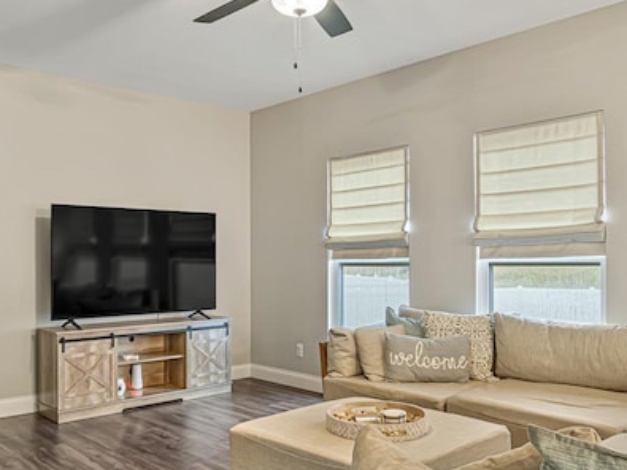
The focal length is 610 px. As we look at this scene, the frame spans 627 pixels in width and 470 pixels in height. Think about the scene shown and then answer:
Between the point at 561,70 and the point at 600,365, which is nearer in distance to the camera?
the point at 600,365

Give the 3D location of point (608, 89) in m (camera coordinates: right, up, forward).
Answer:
(1.91, 0.94, 4.07)

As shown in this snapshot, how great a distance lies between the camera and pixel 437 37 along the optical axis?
176 inches

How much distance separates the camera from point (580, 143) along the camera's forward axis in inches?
164

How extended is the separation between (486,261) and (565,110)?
1.19m

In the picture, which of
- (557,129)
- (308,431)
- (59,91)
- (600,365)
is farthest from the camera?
(59,91)

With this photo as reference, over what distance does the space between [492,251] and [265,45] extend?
7.47 feet

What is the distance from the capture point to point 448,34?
4.42 meters

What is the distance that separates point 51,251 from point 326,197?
2.50 metres

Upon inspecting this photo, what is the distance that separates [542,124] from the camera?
4349 millimetres

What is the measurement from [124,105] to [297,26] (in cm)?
217

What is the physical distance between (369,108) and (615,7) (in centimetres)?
205

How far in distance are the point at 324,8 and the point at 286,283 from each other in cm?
346

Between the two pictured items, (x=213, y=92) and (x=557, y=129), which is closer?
(x=557, y=129)

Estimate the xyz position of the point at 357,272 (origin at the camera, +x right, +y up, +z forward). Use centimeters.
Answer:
(40, -35, 562)

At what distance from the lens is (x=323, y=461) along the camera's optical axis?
95.2 inches

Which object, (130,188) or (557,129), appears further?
(130,188)

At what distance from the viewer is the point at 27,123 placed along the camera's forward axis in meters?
4.99

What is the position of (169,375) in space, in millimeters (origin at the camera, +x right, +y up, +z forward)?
(-1359, -1319, 5571)

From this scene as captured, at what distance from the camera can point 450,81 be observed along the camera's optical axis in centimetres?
486

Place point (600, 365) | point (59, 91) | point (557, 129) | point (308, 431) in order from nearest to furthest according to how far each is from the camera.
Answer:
point (308, 431) < point (600, 365) < point (557, 129) < point (59, 91)

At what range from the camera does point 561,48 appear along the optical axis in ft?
14.1

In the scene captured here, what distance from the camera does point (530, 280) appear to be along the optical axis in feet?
14.6
